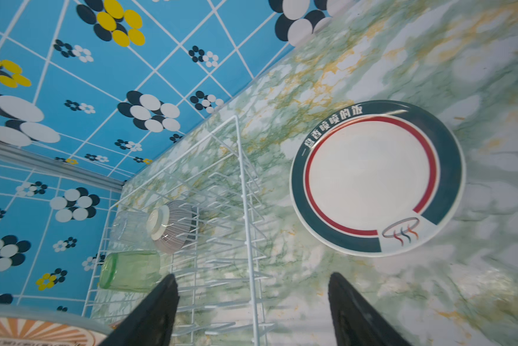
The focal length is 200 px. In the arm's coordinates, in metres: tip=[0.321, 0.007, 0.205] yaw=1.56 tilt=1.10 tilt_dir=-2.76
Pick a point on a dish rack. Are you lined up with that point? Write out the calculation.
Dish rack: pixel (242, 183)
Where the gripper would land if it went straight down: (350, 284)
Error right in the picture ≈ -0.072 m
Error up in the picture ≈ 0.101 m
Picture right, in the arm's axes = (cos(yaw), sin(yaw)) = (cos(1.56), sin(1.56)) = (0.011, 1.000)
Picture up, in the arm's axes = (-sin(yaw), cos(yaw)) = (-1.000, 0.011)
Move = error right × picture right + error up × picture up = -0.072 × (0.011, 1.000) + 0.101 × (-1.000, 0.011) = (-0.102, -0.071) m
Target = tip + move = (0.321, 0.007) + (-0.102, -0.071) = (0.219, -0.064) m
Distance to move = √((-0.102)² + (-0.071)²) = 0.124 m
Lined up (within 0.02 m)? 0.124 ≥ 0.02, so no
